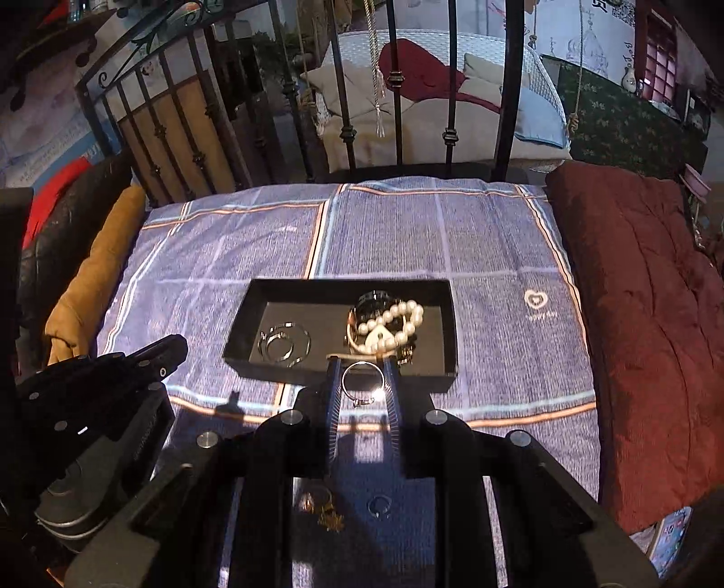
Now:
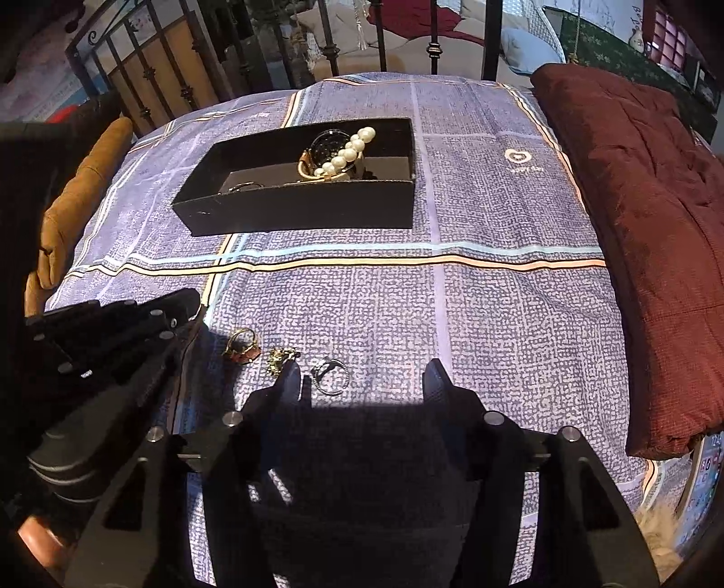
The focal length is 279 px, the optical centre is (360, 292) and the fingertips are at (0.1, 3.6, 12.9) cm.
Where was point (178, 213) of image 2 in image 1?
[229, 363]
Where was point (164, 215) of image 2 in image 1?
[203, 342]
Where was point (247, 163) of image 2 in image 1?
[286, 298]
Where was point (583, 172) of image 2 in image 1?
[591, 316]
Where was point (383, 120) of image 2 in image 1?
[424, 283]
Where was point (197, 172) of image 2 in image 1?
[240, 314]
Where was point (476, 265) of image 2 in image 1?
[495, 425]
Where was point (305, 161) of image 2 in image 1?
[352, 324]
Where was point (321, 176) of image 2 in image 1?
[373, 352]
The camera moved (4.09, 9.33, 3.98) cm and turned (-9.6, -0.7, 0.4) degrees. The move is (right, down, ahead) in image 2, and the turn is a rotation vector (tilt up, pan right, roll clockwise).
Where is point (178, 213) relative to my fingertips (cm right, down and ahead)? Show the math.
In image 1: (229, 363)
Lens distortion: too large to triangulate
Depth by eye: about 19.1 cm
Right of the camera: about -15.4 cm
Down from the camera: about -6.7 cm
From the fingertips = (right, down, depth) - fingertips = (-15.4, -6.7, 19.1) - (0.1, 3.6, 12.9) = (-15.5, -10.3, 6.2) cm
Would closing now pinch that exact spot? no
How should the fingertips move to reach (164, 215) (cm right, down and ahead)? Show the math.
In image 1: (203, 342)
Lens distortion: too large to triangulate
Depth by eye: about 23.9 cm
Right of the camera: about -21.2 cm
Down from the camera: about -8.3 cm
From the fingertips = (right, down, depth) - fingertips = (-21.2, -8.3, 23.9) - (0.1, 3.6, 12.9) = (-21.3, -11.9, 11.0) cm
Would closing now pinch that exact spot? no
